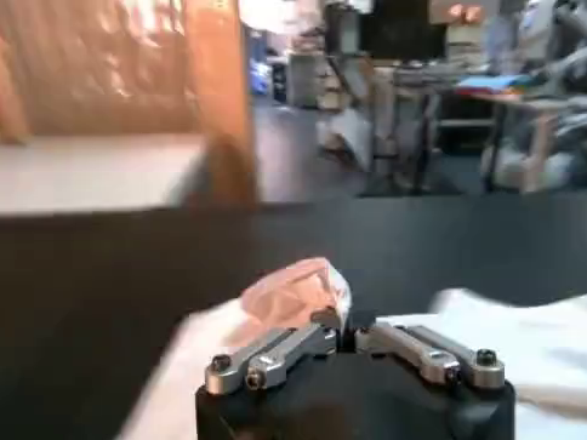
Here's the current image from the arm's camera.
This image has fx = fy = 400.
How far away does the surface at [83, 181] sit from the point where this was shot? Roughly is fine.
approximately 0.8m

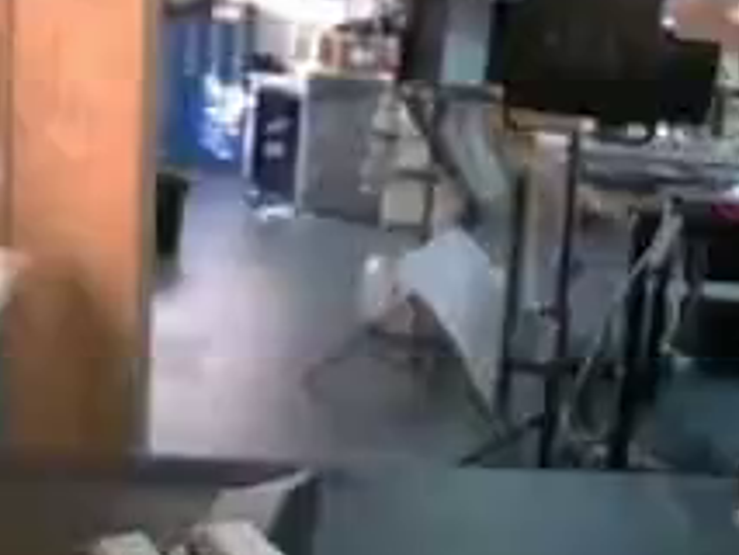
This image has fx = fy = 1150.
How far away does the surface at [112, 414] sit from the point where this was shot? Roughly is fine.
approximately 1.2m

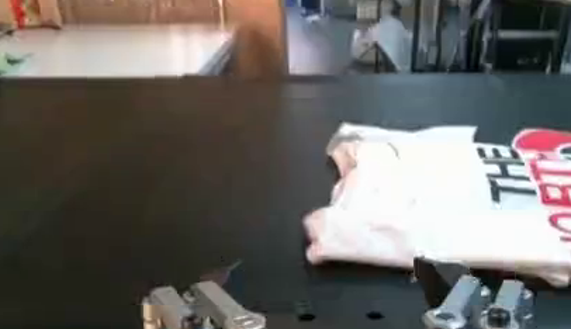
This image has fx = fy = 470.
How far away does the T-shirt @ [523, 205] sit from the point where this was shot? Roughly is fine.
approximately 0.3m

